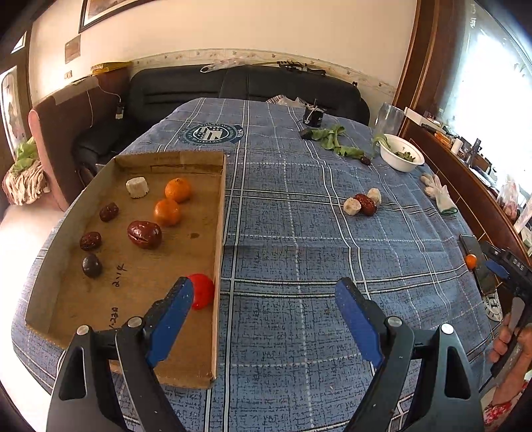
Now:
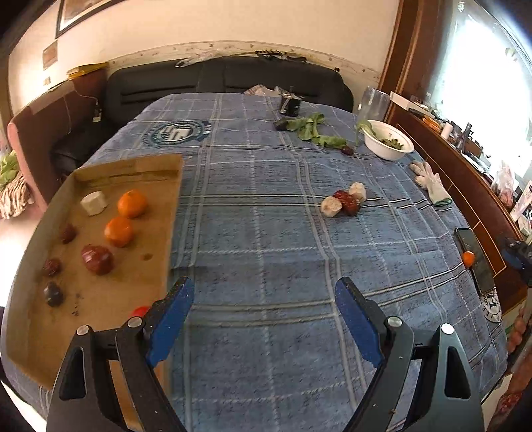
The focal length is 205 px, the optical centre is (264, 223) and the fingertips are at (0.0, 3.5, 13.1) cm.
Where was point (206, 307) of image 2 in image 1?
[248, 281]
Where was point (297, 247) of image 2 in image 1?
[325, 236]
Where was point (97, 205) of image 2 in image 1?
[140, 189]
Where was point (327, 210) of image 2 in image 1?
[349, 209]
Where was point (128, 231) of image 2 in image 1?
[177, 212]
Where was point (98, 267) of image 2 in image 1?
[148, 241]
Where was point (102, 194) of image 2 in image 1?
[144, 180]
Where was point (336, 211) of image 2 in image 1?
[357, 211]
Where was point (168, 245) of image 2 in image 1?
[219, 226]
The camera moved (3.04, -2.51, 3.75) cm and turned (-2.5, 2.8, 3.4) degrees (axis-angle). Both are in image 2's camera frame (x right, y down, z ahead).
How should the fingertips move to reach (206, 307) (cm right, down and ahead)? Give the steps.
Same point in image 1: (248, 281)
Lens distortion: too large to triangulate
Estimated depth ≈ 17.0 cm
Right of the camera ≈ -5.3 cm
Down from the camera ≈ 7.7 cm
From the fingertips = (right, down, depth) - fingertips = (-5.3, 7.7, 17.0) - (0.0, 3.5, 13.1) = (-5.3, 4.2, 3.9) cm
If I closed now, would that point be between the fingertips? no
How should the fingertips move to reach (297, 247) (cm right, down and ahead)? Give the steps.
Same point in image 1: (325, 236)
Lens distortion: small
With the camera's turn undone = (325, 236) rotated by (2.5, -2.8, -3.4) degrees = (315, 224)
Parallax in y = 224 - 247 = -23 px
Pixels from centre = 224 - 223 = 1 px
Depth = (focal length · move down - pixels from centre · move ahead) / parallax = (205 · (-2.51) - 1 · 3.75) / (-23) = (-514.55 - 3.75) / (-23) = -518.3 / (-23) = 22.5 cm
Right of the camera = (x - centre x) · depth / focal length = (297 - 264) · 22.5 / 205 = 3.6 cm
Down from the camera = (y - centre y) · depth / focal length = (247 - 223) · 22.5 / 205 = 2.6 cm
From the fingertips = (right, down, depth) - fingertips = (3.6, 2.6, 22.5) - (0.0, 3.5, 13.1) = (3.6, -0.9, 9.4) cm
If I closed now, would that point be between the fingertips? no
